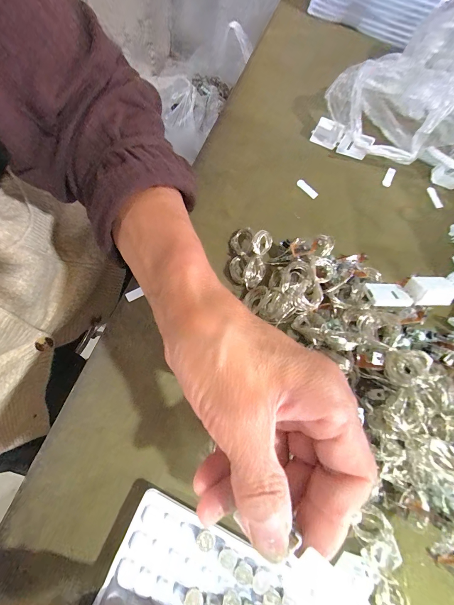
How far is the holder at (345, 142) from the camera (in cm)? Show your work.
Endpoints: (314, 128), (369, 151)
Actual size ≈ 5.7 cm
Apparent size = √((369 − 314)² + (151 − 128)²) = 60 px
Focal length ≈ 270 px
Distance from the camera = focal length × actual size ÷ apparent size = 270 × 5.7 ÷ 60 = 25.6 cm
